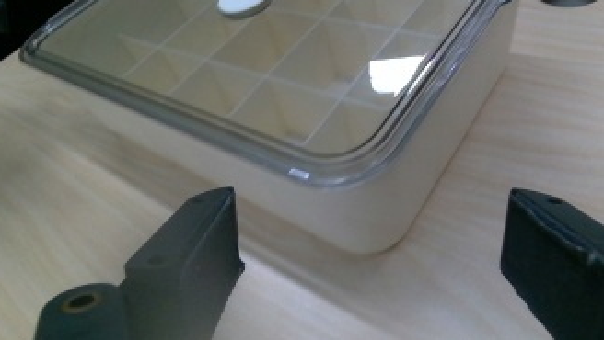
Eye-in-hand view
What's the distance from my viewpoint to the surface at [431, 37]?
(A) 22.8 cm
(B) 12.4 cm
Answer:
A
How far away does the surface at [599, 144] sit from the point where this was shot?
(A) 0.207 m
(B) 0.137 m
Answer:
A
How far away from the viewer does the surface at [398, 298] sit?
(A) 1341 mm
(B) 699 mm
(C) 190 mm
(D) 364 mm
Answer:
C
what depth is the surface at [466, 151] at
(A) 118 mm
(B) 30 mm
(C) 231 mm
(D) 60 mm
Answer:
C
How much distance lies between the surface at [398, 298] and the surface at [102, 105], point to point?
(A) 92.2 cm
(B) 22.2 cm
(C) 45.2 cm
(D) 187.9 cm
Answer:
B
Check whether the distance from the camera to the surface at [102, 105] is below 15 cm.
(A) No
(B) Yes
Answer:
A
